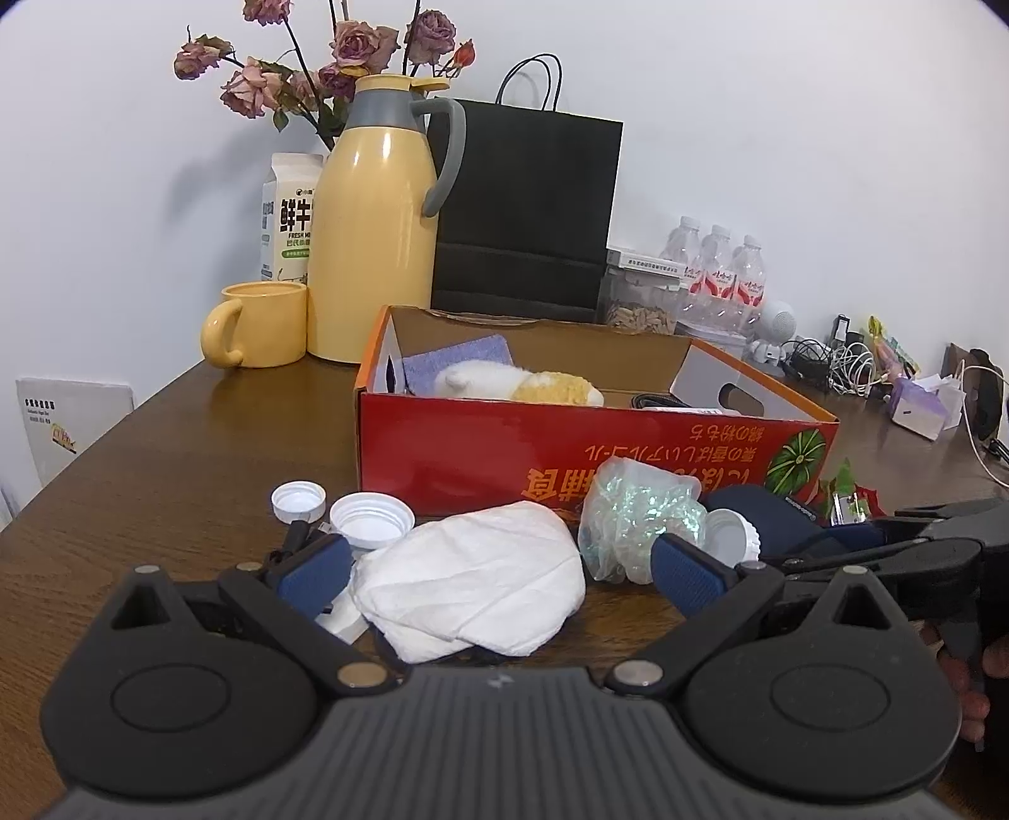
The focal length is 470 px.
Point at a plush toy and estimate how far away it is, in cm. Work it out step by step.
Location: (467, 380)
Opposite edges: (437, 377), (593, 387)
Apparent size = √((593 − 437)² + (387 − 377)²) = 156 px
Actual size ≈ 10.6 cm
Distance from the camera = focal length × actual size ÷ apparent size = 470 × 10.6 ÷ 156 = 31.9 cm
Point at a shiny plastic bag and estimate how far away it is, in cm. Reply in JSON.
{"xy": [635, 502], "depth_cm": 19.6}
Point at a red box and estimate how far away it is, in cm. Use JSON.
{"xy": [449, 456], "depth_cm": 23.4}
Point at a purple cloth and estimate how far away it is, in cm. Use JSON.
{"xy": [422, 368], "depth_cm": 42.9}
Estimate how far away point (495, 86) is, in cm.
57.6
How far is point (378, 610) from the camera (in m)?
0.165
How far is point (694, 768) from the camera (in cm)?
4.0
